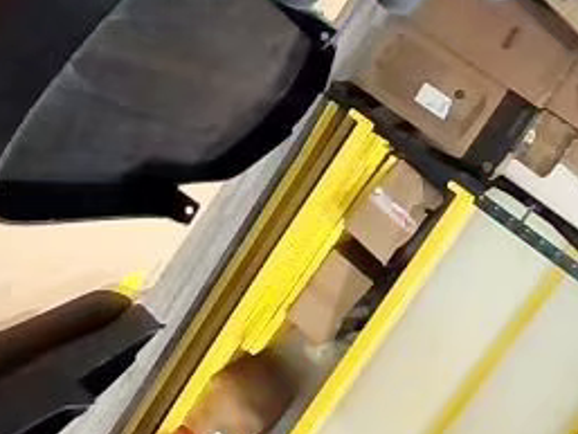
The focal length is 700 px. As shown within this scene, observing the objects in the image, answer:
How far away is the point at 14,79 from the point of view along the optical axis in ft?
0.866

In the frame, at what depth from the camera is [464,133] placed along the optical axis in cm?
194.9

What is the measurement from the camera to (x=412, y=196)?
2002 mm

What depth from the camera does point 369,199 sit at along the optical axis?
206.7 cm

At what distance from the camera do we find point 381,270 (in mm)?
2147

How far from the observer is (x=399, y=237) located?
2.057m
